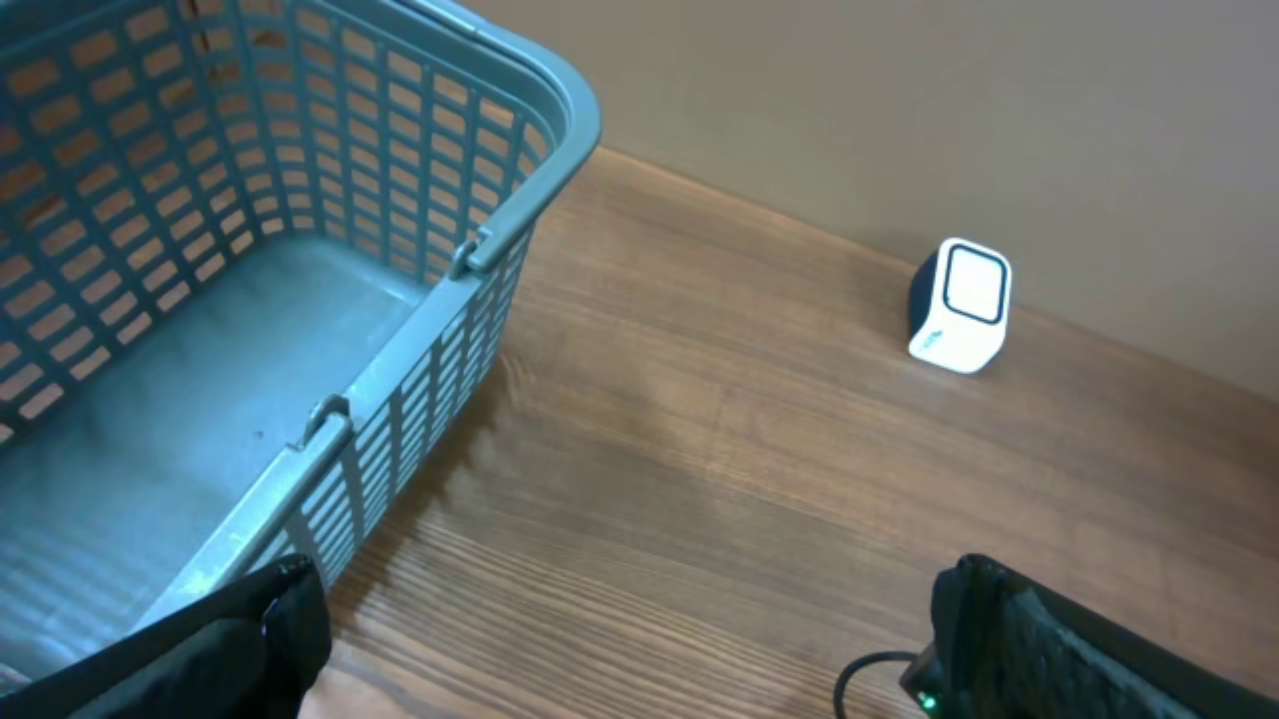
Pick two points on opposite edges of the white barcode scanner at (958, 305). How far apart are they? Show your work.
Physical size ≈ 14.4 cm
Edges: (952, 369), (965, 240)
Apparent size = sqrt((965 - 952)^2 + (369 - 240)^2) = 130 px
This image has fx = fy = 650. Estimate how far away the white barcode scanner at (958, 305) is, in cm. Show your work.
Depth = focal length * physical size / apparent size = 650 * 14.4 / 130 = 72.0 cm
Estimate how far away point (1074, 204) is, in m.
0.707
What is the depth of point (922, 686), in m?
0.353
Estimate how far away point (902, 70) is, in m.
0.643
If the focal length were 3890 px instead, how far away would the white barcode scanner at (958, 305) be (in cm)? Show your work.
Depth = focal length * physical size / apparent size = 3890 * 14.4 / 130 = 430.9 cm
